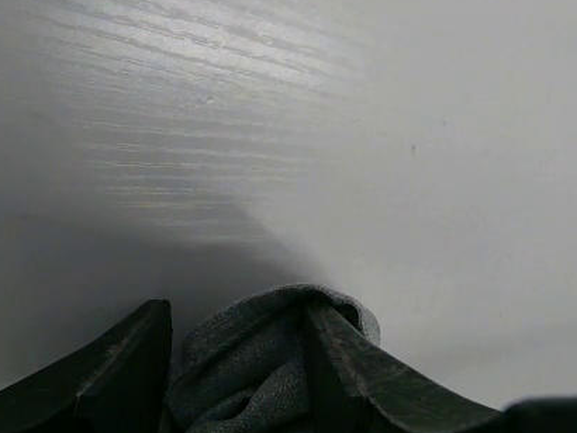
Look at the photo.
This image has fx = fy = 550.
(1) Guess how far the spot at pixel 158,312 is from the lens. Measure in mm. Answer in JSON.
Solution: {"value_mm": 127}
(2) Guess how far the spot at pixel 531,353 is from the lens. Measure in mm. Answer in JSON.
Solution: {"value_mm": 280}
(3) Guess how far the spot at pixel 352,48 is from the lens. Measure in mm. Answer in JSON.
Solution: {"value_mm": 148}
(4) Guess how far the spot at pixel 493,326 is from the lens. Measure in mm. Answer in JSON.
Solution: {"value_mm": 248}
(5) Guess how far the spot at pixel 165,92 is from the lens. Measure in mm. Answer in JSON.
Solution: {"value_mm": 124}
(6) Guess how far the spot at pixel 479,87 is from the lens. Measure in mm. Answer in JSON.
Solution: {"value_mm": 181}
